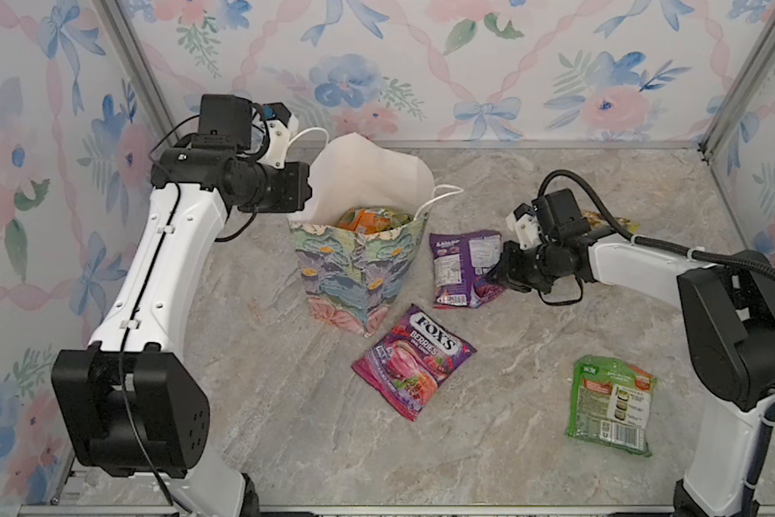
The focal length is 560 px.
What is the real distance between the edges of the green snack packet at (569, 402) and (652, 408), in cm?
12.6
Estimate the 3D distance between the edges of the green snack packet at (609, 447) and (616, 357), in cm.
14.3
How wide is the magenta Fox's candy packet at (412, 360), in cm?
16.0
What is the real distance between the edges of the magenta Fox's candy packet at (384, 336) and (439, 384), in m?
0.12
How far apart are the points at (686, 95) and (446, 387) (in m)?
0.79
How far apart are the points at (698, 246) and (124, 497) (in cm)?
104.6
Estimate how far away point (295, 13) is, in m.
1.02
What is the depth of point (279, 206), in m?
0.74
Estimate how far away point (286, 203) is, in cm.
73.3
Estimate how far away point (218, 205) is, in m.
0.56
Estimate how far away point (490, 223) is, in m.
1.08
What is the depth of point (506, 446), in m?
0.84
